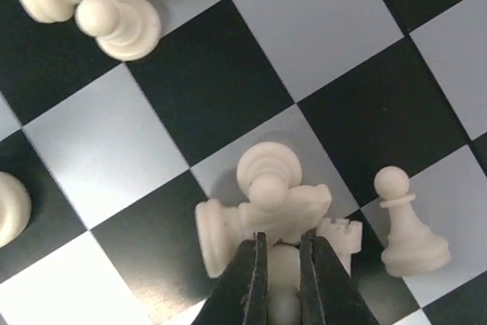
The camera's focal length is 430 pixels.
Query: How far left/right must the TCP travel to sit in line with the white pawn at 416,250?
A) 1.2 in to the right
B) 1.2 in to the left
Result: A
